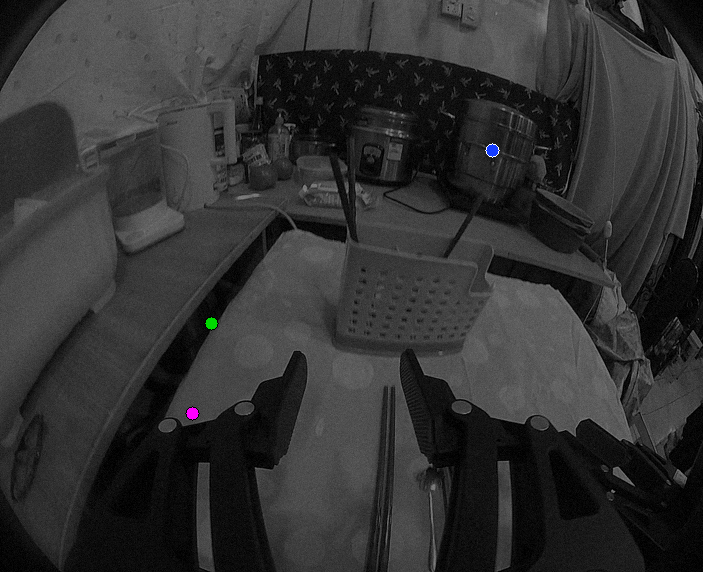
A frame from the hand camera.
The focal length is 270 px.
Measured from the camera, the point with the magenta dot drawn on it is 22.9 centimetres away.
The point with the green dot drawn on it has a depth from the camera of 34.8 centimetres.
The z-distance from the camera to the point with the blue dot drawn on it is 63.6 centimetres.
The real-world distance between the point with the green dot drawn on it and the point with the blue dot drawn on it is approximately 80.7 centimetres.
